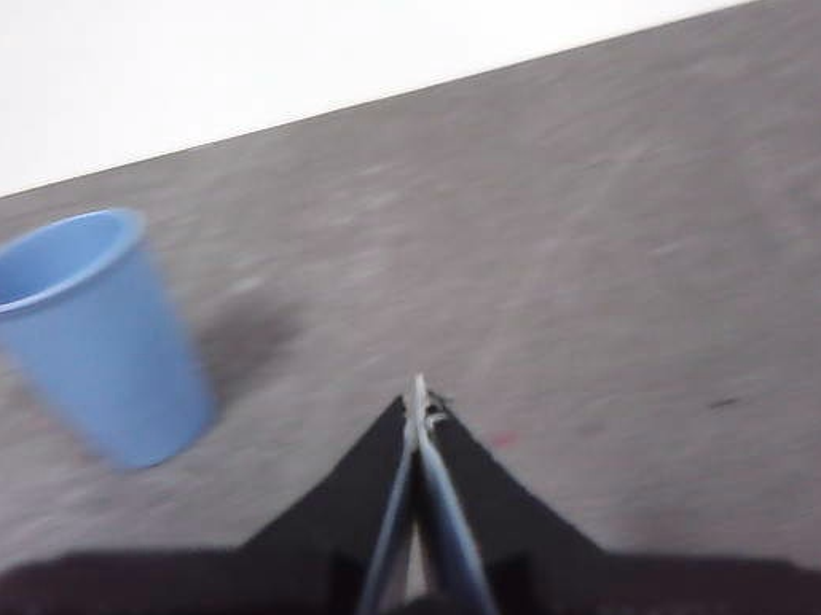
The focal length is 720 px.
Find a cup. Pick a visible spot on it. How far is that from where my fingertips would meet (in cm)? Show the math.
Where the fingertips would meet: at (416, 413), depth ≈ 13.4 cm
Cup: at (70, 300), depth ≈ 29.0 cm
Forward = object depth − fingertip depth = 29.0 − 13.4 = 15.6 cm
Right of the fingertips ≈ -13.9 cm
Down from the fingertips ≈ -1.6 cm
Total distance = √(forward² + right² + down²) = √(15.6² + (-13.9)² + (-1.6)²) = 21.0 cm
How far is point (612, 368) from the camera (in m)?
0.316
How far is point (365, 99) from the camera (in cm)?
74.2
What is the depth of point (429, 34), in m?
0.705
